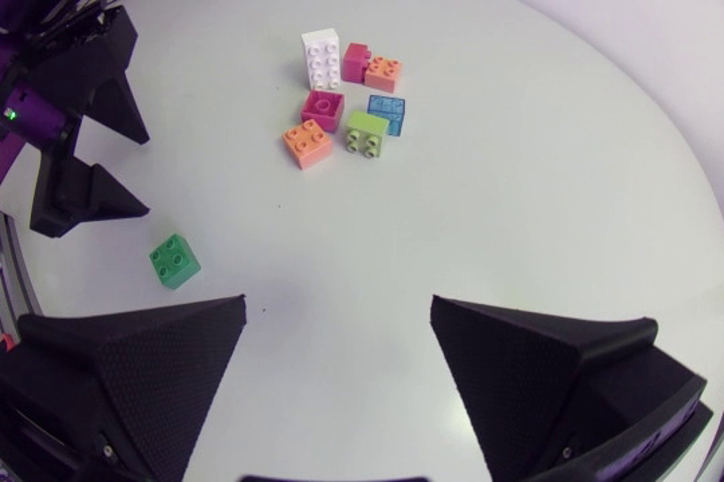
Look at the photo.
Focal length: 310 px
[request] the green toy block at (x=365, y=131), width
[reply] 2.9 cm.
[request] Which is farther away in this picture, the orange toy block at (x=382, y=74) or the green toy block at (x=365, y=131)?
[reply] The orange toy block.
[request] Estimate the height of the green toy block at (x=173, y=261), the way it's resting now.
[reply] 2.2 cm.
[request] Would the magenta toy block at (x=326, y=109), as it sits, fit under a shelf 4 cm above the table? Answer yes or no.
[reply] Yes.
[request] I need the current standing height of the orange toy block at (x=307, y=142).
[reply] 2.2 cm.
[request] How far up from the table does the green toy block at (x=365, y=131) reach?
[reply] 3.1 cm.
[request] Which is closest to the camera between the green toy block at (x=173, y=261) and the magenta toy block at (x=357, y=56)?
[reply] The green toy block.
